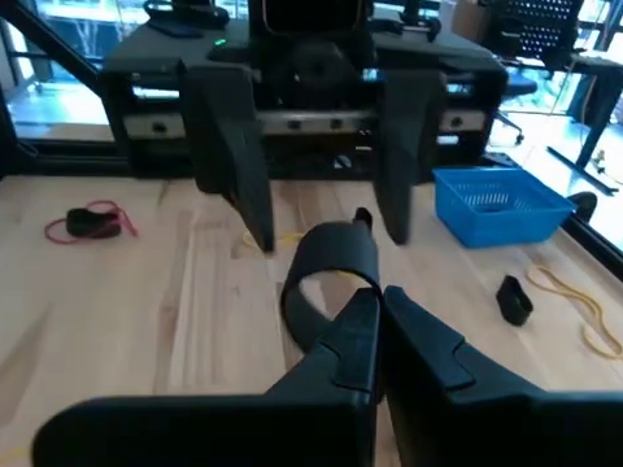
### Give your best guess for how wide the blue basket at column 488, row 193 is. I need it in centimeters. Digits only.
17

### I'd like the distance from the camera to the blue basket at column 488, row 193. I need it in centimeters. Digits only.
60

